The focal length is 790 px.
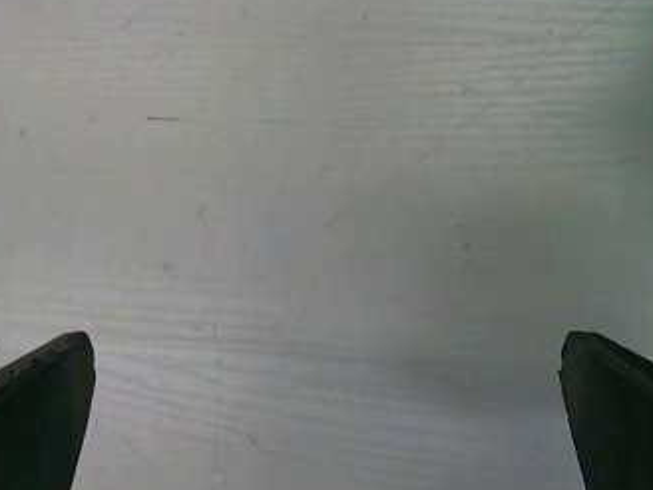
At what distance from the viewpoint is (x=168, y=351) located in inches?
9.33

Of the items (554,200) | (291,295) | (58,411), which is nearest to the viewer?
(58,411)

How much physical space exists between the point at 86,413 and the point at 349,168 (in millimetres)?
103

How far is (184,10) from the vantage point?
22.8 cm

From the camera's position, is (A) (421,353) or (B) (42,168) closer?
(A) (421,353)

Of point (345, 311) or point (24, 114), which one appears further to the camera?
point (24, 114)

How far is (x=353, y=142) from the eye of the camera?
21.7cm

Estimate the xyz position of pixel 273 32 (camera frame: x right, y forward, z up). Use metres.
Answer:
(-0.015, 0.221, 0.060)

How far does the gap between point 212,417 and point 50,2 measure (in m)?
0.14

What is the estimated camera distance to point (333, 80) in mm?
217

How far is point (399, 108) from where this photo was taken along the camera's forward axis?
21.3 centimetres

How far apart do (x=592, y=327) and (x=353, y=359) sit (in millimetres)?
65

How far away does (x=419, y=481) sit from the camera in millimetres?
219

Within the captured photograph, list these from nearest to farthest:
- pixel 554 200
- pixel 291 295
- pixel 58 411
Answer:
pixel 58 411
pixel 554 200
pixel 291 295

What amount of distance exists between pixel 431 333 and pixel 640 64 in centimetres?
8.8

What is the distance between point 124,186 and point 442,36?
10.3cm

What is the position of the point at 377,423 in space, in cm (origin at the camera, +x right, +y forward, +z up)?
(1.4, 22.1, -5.0)

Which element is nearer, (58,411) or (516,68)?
(58,411)

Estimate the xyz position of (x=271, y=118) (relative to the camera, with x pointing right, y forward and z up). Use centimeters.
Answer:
(-1.5, 22.3, 3.6)

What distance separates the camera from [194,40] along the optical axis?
22.7cm

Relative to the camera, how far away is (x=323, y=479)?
0.744 feet

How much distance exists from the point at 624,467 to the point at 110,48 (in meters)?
0.18

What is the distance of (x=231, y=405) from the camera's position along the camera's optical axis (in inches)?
9.16
